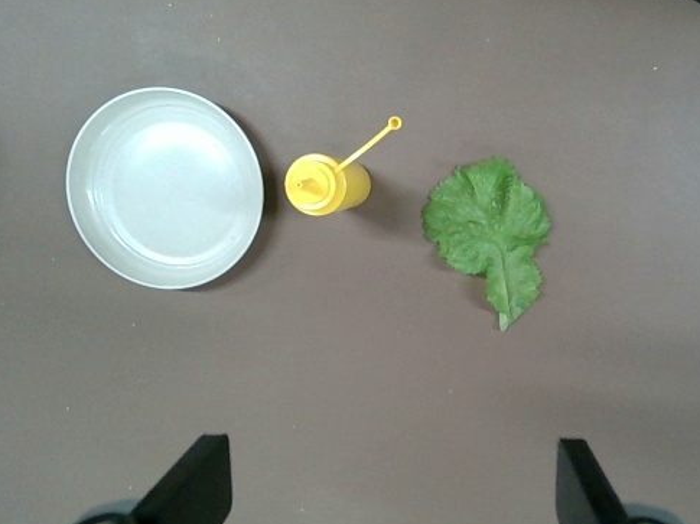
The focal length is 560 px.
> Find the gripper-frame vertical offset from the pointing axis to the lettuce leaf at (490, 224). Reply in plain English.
The gripper's vertical error to the lettuce leaf at (490, 224), expressed in its own frame, is 0.04 m up.
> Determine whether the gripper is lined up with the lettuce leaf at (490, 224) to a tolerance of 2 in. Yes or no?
no
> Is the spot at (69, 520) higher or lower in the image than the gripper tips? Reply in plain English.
In the image, the spot at (69, 520) appears lower than the gripper tips.
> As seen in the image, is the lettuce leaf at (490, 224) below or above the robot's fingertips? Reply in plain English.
In the image, the lettuce leaf at (490, 224) is above the robot's fingertips.
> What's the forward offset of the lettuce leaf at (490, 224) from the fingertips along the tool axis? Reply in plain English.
The forward offset of the lettuce leaf at (490, 224) from the gripper's fingertips along the approach axis is 0.39 m.
